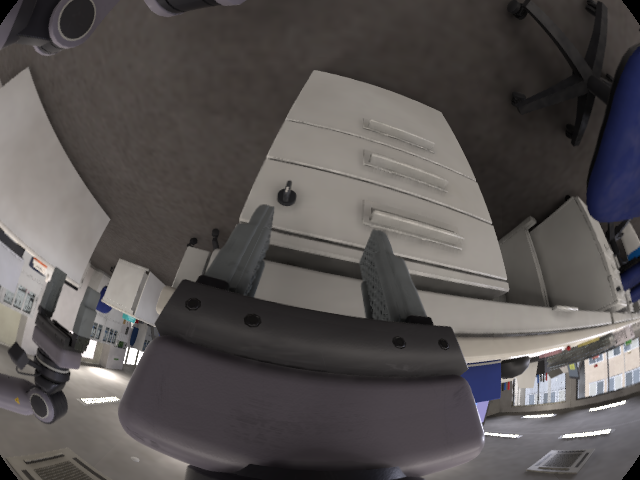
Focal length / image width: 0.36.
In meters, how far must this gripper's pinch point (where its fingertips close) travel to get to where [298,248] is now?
0.084

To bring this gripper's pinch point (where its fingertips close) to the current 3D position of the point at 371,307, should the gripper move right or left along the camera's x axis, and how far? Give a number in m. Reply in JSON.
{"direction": "right", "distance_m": 0.028}

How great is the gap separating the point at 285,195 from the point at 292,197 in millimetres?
17

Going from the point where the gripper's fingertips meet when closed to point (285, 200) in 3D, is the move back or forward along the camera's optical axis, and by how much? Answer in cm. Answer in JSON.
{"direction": "forward", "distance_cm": 9.4}

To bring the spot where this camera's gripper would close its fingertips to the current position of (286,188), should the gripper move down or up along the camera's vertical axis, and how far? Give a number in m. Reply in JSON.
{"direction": "up", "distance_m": 0.052}

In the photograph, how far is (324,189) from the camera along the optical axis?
0.920ft

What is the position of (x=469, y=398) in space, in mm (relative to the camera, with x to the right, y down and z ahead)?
(43, 46, 46)

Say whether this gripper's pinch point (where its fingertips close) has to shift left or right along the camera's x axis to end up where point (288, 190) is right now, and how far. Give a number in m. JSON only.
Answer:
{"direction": "left", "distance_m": 0.033}

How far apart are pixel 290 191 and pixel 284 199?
0.016 m

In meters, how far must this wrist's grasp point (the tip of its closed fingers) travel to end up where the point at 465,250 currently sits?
0.240

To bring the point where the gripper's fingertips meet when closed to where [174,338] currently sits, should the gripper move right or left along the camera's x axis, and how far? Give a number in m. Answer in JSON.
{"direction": "left", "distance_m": 0.036}

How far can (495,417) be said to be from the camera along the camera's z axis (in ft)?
15.522

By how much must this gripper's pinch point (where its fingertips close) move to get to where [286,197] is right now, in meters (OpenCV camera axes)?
(-0.037, -0.045, 0.101)

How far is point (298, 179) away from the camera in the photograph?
0.921ft

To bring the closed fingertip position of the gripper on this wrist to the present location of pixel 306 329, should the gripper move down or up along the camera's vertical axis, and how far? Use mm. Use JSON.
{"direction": "down", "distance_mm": 27}

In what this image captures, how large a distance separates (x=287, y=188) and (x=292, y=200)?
1.8 cm

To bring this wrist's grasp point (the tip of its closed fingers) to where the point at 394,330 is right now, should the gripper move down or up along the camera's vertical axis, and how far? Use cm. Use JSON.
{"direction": "down", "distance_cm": 3.1}

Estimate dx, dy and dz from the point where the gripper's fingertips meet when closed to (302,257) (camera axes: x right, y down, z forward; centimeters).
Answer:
(-1.8, 2.1, 9.3)

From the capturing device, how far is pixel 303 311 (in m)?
0.066

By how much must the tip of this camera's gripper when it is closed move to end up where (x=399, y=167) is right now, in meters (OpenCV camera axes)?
(0.117, -0.104, 0.164)
